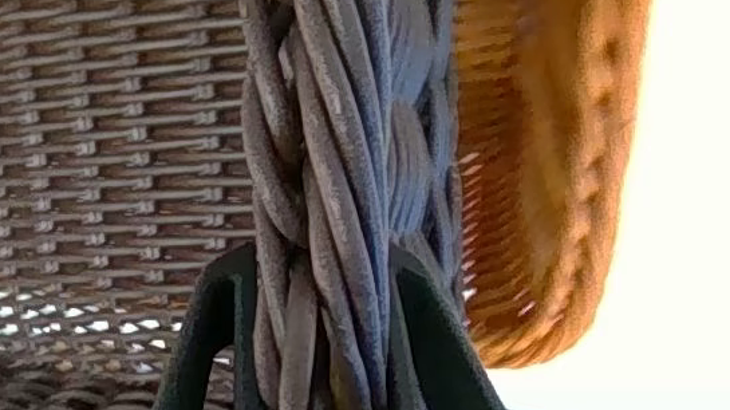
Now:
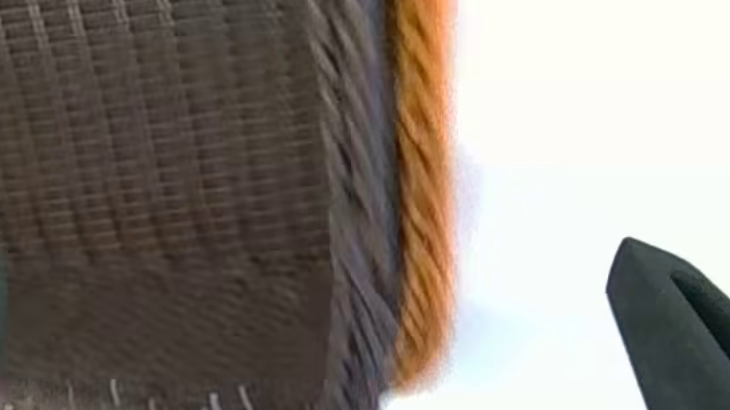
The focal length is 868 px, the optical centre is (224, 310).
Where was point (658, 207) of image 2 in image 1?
out of view
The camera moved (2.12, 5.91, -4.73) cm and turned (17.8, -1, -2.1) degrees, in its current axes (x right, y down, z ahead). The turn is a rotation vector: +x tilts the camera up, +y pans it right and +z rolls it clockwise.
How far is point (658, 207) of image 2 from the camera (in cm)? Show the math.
Match in image 1: out of view, so can't triangulate
Depth by eye ~ 34.3 cm
